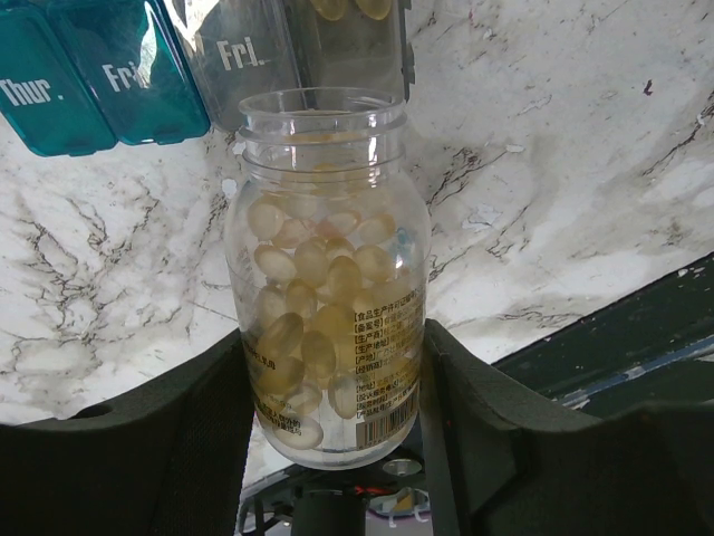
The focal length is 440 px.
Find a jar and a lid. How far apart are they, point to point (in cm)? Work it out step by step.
Jar: at (328, 229), depth ≈ 9.3 cm
Lid: at (117, 41), depth ≈ 10.7 cm
Gap across the image ≈ 7.2 cm
Depth gap = 10.7 - 9.3 = 1.4 cm
Distance = √(gap across the image² + depth gap²) = √(7.2² + 1.4²) = 7.3 cm
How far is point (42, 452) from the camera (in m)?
0.045
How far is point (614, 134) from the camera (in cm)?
14.7
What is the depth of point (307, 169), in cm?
8.9
